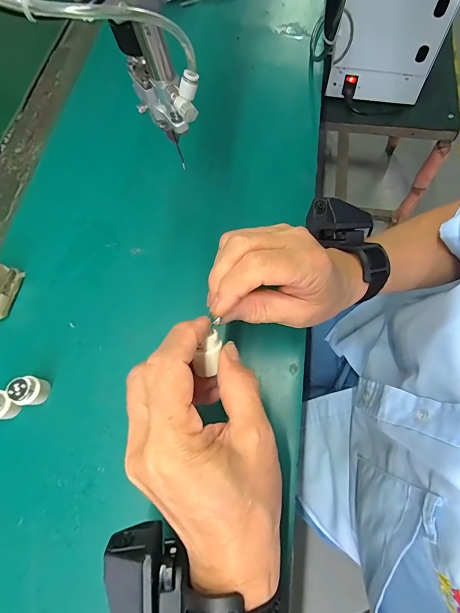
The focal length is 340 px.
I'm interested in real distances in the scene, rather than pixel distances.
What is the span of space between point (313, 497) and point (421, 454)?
0.783 ft

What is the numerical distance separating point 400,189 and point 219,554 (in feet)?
4.295

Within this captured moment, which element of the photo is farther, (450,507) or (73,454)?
(73,454)

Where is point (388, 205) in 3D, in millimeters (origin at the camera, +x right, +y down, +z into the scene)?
(621, -395, 1247)

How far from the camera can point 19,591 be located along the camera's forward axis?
0.270 metres

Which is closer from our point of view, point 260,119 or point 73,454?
point 73,454

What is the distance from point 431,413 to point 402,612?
0.123 meters

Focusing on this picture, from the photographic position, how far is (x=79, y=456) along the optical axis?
0.965 feet

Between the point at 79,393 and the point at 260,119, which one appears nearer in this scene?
the point at 79,393

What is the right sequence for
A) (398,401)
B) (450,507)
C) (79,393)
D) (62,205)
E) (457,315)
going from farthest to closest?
(62,205) → (79,393) → (398,401) → (457,315) → (450,507)

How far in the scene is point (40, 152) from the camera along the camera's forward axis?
0.400 meters

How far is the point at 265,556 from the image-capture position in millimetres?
180

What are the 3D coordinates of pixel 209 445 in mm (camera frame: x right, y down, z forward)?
(-9, 67, 177)

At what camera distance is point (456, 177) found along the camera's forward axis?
1277mm

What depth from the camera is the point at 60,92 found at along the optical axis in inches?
16.84

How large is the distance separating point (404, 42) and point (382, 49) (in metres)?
0.044

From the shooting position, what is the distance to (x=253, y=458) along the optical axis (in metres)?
0.182

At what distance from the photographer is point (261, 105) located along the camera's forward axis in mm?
417

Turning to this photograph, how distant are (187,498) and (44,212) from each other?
0.317 meters

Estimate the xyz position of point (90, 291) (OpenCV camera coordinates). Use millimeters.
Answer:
(-127, -16, 336)

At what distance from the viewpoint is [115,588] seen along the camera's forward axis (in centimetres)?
19.9

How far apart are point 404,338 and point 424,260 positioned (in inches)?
3.01

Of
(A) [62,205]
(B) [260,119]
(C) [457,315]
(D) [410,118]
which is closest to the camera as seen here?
(C) [457,315]
